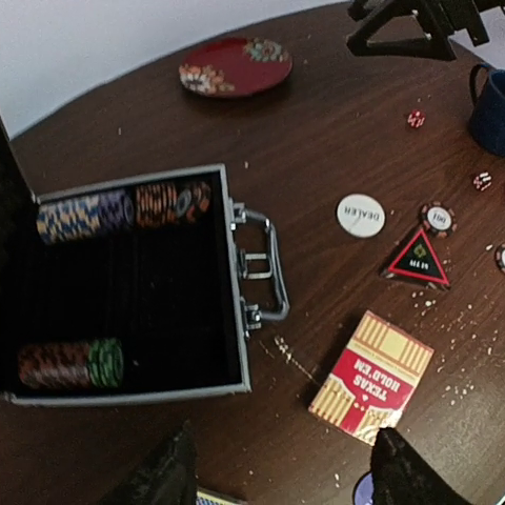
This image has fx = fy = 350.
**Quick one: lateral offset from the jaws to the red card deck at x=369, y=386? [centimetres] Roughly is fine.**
Around 7 cm to the right.

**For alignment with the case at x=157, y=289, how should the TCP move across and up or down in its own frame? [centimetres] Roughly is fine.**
Go 11 cm to the left and 6 cm down.

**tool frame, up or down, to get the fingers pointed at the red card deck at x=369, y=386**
Move down.

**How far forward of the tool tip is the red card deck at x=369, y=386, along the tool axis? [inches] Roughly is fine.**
Close to 5 in.

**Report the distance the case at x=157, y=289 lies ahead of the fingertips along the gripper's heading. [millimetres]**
197 mm along the approach axis.

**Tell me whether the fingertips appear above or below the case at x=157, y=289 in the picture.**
The fingertips appear below the case at x=157, y=289 in the picture.

